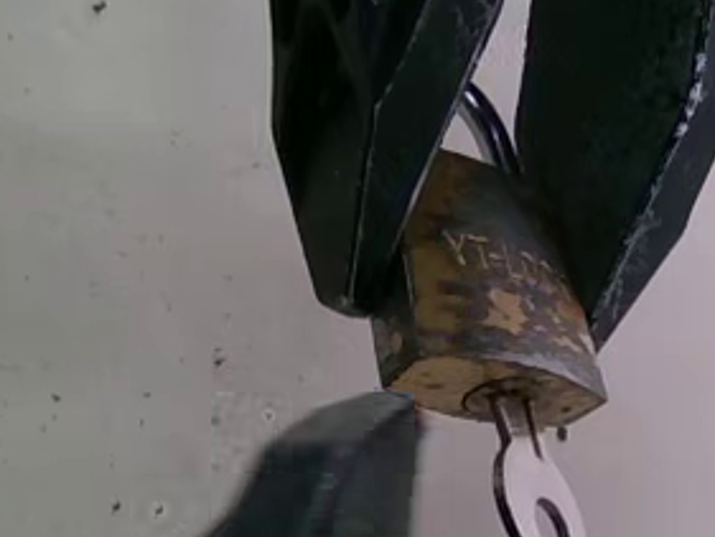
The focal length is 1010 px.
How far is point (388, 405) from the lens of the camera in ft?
0.304

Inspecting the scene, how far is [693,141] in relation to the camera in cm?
10.6

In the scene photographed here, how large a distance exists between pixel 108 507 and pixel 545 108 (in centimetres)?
8.5

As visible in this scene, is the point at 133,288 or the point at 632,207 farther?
the point at 133,288

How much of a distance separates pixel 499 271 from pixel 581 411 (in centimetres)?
1.7

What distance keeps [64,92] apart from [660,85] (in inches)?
4.26

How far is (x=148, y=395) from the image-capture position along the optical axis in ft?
0.531

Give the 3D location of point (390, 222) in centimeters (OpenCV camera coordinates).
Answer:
(0.3, -0.4, 9.6)

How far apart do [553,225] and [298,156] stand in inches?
1.20

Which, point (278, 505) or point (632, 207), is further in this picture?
point (632, 207)

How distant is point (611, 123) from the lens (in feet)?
0.367

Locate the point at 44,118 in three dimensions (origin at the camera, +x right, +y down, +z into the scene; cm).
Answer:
(-5.0, -2.4, 17.5)

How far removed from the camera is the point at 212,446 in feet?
0.537

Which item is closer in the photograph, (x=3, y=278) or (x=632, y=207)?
(x=632, y=207)

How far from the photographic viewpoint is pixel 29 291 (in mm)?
160

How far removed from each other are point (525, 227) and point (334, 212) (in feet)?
0.076

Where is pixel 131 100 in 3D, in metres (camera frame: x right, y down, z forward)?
(-0.038, -0.029, 0.186)

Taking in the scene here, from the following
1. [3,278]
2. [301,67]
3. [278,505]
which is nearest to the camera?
[278,505]

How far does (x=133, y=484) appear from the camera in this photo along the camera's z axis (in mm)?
154

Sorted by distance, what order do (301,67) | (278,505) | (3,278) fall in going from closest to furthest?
1. (278,505)
2. (301,67)
3. (3,278)

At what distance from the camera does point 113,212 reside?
174mm

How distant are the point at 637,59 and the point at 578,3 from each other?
14 mm

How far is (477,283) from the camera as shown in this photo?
3.90 inches
